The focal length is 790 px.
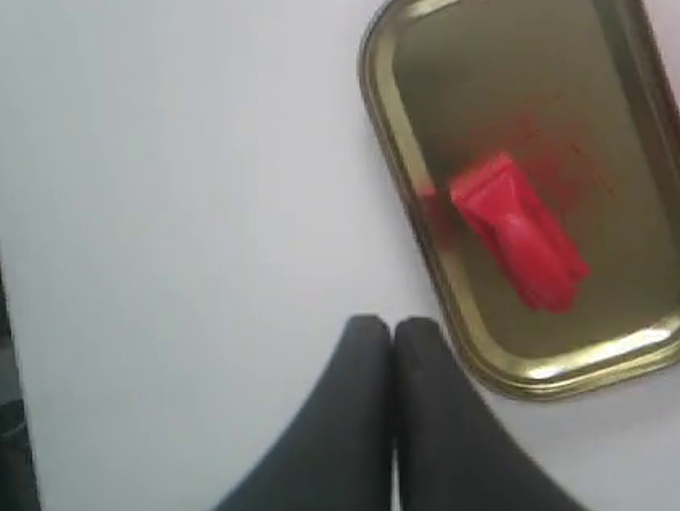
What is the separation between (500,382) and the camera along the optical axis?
0.260m

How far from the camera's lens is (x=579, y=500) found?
27.4 centimetres

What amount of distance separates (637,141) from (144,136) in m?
0.160

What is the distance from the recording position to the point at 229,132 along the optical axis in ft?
0.862

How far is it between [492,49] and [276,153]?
0.078 m

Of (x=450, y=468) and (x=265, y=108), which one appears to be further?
(x=265, y=108)

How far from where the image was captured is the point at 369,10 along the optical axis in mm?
254

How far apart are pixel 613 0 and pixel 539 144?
0.050m

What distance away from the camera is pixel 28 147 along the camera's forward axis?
270mm

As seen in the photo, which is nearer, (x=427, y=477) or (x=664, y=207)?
(x=427, y=477)

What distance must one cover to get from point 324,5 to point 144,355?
13.2 centimetres

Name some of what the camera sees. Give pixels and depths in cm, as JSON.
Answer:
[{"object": "upturned gold lid", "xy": [564, 44], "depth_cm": 24.4}, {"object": "red stamp", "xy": [519, 236], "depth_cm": 24.4}, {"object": "white tabletop", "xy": [179, 110], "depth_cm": 26.4}]

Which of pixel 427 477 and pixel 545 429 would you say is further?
pixel 545 429

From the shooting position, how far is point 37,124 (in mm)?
269

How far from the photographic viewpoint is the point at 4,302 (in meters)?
0.300

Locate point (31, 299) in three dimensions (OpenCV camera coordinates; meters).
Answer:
(-0.104, 0.014, 0.278)

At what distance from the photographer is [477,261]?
25.5 cm

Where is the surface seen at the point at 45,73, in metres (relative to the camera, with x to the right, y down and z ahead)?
(-0.097, -0.060, 0.266)
